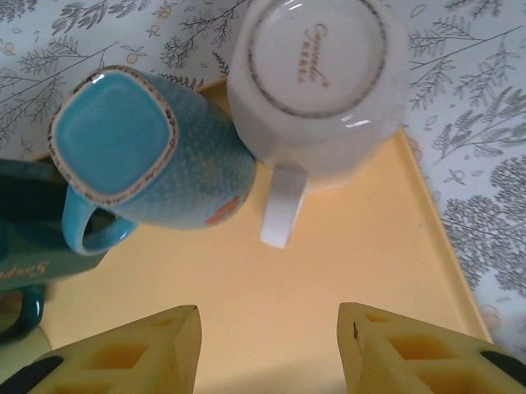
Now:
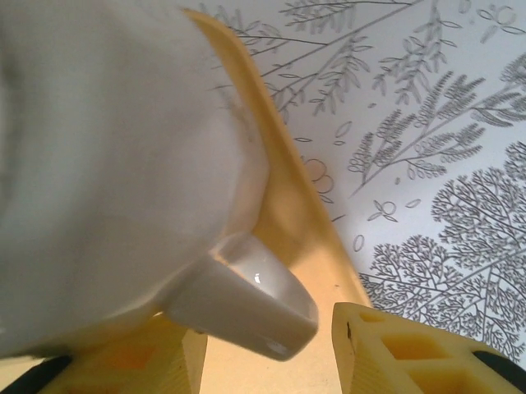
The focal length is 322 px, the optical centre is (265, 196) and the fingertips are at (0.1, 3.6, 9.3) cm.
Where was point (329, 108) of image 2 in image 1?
[422, 106]
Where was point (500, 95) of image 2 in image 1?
out of view
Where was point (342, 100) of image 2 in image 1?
[431, 101]
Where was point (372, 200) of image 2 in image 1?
[448, 169]
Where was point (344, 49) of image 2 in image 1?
[436, 68]
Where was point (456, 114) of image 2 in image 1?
[513, 115]
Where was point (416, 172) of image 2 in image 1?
[480, 152]
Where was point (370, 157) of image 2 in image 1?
[448, 140]
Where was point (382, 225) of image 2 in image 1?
[454, 186]
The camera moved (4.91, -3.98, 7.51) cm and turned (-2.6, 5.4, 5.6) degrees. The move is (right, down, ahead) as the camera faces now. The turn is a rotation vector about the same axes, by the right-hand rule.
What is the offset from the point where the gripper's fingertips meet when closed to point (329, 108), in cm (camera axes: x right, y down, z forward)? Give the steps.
Same point in image 1: (422, 106)
Lens distortion: small
Without the rotation = (422, 106) rotated by (2.6, -5.4, -5.6) degrees = (378, 81)
Parallax in x = 378 - 329 = 49 px
Pixels from centre = 378 - 265 = 113 px
Depth = (focal length * move right - pixels from centre * move ahead) / parallax = (322 * 4.91 - 113 * 7.51) / 49 = (1581.02 - 848.63) / 49 = 732.39 / 49 = 14.9 cm
Right of the camera = (x - centre x) * depth / focal length = (329 - 265) * 14.9 / 322 = 3.0 cm
Down from the camera = (y - centre y) * depth / focal length = (108 - 196) * 14.9 / 322 = -4.1 cm
Offset = (right, down, depth) - fingertips = (3.0, -4.1, 14.9) - (0.1, 3.6, 9.3) = (2.9, -7.7, 5.6) cm
Between the fingers? no
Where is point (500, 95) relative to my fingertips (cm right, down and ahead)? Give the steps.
Same point in image 1: out of view, so can't triangulate
Estimated depth: about 13.9 cm
Right of the camera: about 10.3 cm
Down from the camera: about -4.4 cm
Offset = (right, down, depth) - fingertips = (10.3, -4.4, 13.9) - (0.1, 3.6, 9.3) = (10.2, -8.0, 4.6) cm
Between the fingers? no
